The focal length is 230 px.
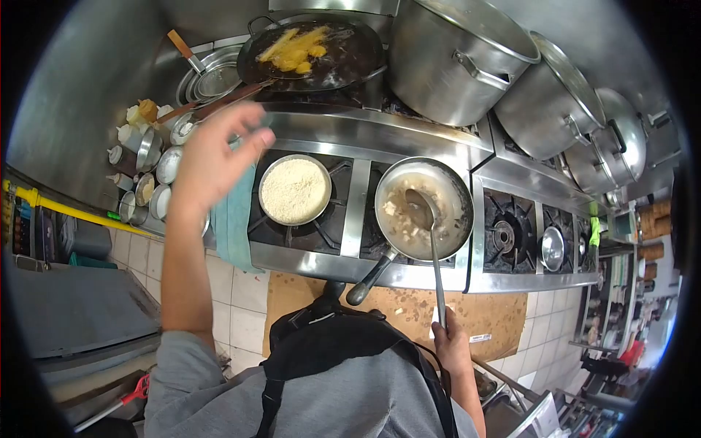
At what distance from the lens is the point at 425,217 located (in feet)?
1.961

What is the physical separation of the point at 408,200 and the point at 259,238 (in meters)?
0.435

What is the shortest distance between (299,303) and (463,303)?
106.0 cm

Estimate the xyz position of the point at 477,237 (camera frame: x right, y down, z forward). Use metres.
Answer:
(0.435, 0.066, 0.649)

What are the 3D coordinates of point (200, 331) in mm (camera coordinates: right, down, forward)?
(-210, 165, 244)

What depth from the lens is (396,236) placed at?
60.5 centimetres

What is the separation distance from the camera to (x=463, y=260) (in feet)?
2.077

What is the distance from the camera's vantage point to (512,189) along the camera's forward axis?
0.694 metres

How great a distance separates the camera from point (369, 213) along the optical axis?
645mm

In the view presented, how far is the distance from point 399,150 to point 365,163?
115 mm

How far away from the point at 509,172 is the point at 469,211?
34.9cm

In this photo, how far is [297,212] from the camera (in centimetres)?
60.4

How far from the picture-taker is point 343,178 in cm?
67.2

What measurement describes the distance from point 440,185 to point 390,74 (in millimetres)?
348

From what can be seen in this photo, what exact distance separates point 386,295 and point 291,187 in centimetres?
96.6

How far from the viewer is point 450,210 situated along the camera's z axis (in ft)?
2.031

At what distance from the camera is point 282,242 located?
62.8 centimetres

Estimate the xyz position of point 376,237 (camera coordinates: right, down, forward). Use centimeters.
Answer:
(8.7, 5.6, 63.3)
